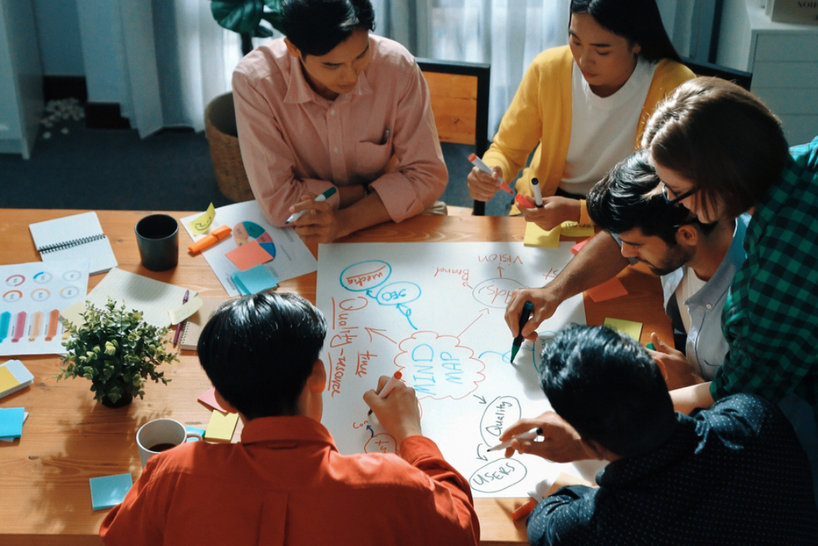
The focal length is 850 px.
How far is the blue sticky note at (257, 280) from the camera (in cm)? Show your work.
Edge pixels: (235, 286), (273, 273)
Physical size ≈ 8.0 cm
Apparent size = √((273 − 235)² + (286 − 273)²) = 40 px
Depth = focal length × physical size / apparent size = 850 × 8.0 / 40 = 170.0 cm
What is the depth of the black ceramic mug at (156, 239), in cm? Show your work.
Edge pixels: (156, 213), (156, 271)
Physical size ≈ 11.6 cm
Apparent size = 271 − 213 = 58 px
Depth = focal length × physical size / apparent size = 850 × 11.6 / 58 = 170.0 cm
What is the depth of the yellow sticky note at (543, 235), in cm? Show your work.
Edge pixels: (524, 235), (560, 235)
Physical size ≈ 7.7 cm
Apparent size = 560 − 524 = 36 px
Depth = focal length × physical size / apparent size = 850 × 7.7 / 36 = 181.8 cm
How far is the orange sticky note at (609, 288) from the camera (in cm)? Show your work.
Edge pixels: (591, 299), (622, 284)
Physical size ≈ 6.8 cm
Apparent size = √((622 − 591)² + (299 − 284)²) = 34 px
Depth = focal length × physical size / apparent size = 850 × 6.8 / 34 = 170.0 cm
